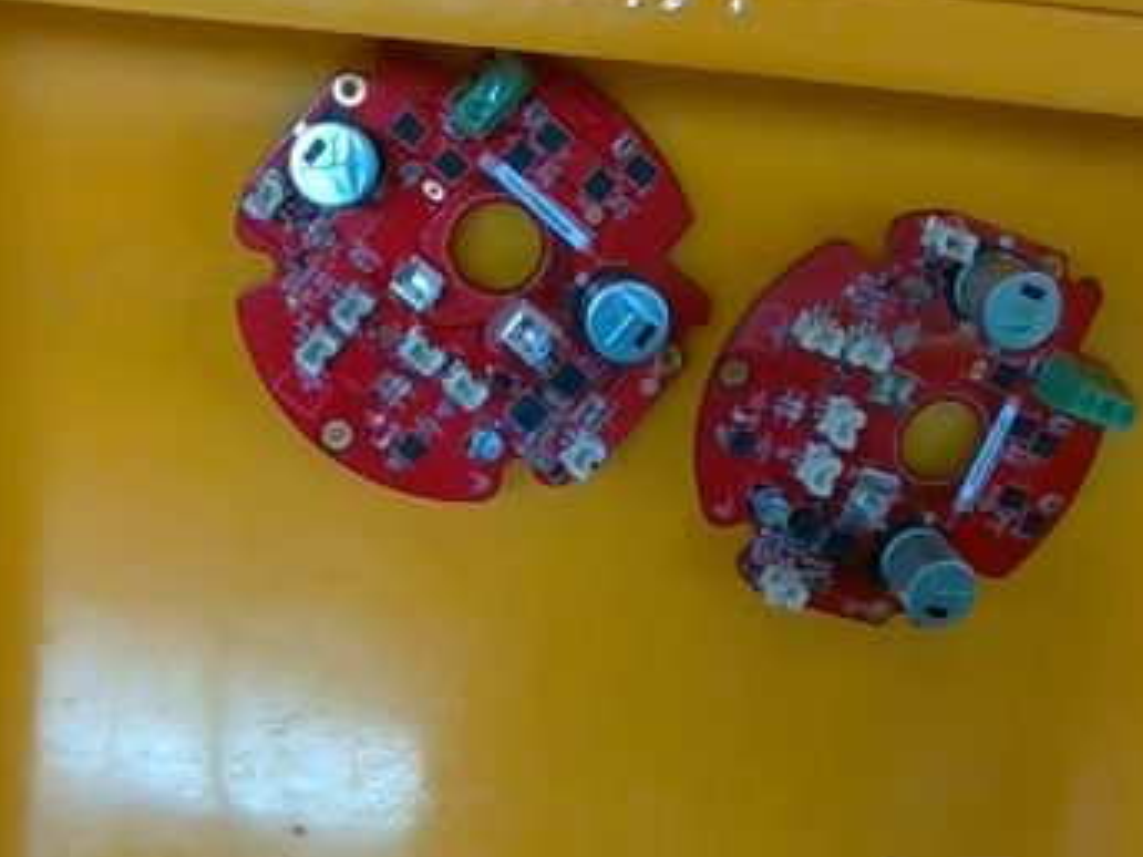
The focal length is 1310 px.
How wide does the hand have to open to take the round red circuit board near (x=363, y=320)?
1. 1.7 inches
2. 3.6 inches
2
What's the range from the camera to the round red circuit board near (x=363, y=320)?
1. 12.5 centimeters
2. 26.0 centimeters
2
